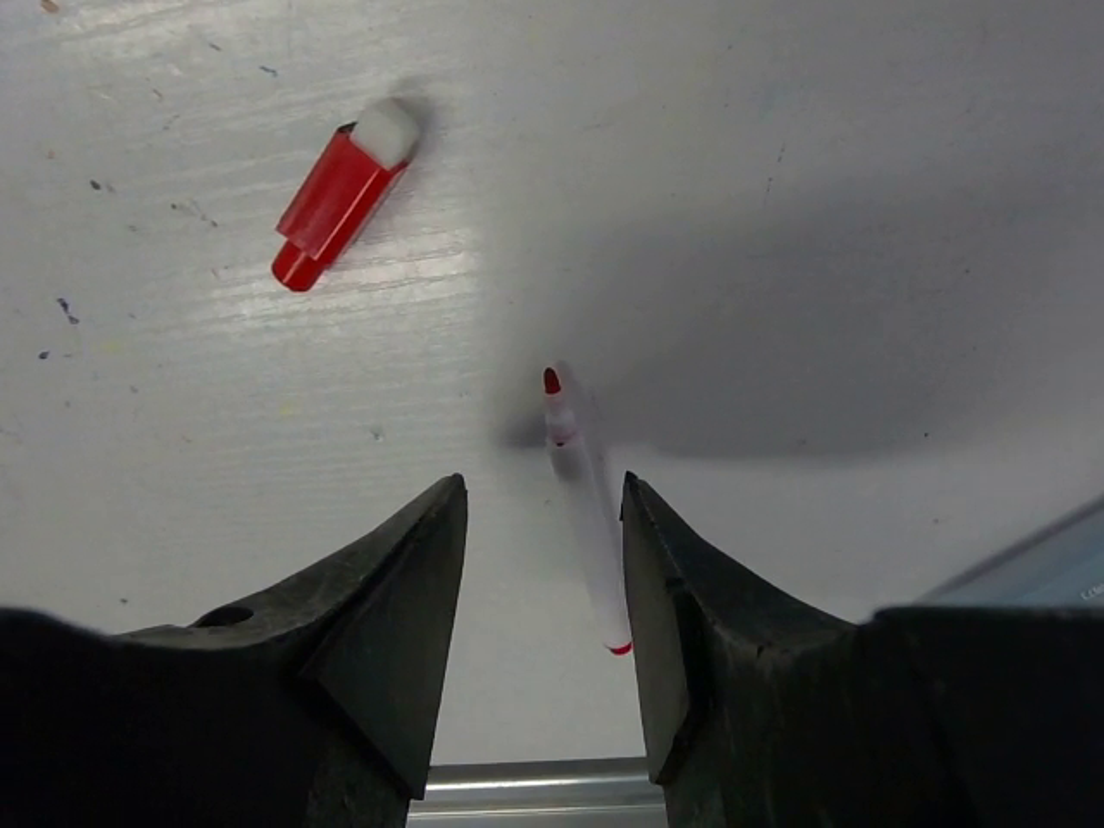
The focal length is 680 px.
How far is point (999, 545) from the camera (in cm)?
16.7
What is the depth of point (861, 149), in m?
0.122
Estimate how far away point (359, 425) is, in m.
0.163
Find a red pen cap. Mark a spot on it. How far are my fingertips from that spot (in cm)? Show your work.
Where the fingertips would meet: at (541, 495), depth ≈ 14.9 cm
Red pen cap: at (363, 163), depth ≈ 11.9 cm
Ahead = object depth − fingertip depth = 11.9 − 14.9 = -3.0 cm
Right of the fingertips ≈ -3.0 cm
Down from the fingertips ≈ -6.2 cm
Distance = √(ahead² + right² + down²) = √((-3.0)² + (-3.0)² + (-6.2)²) = 7.5 cm
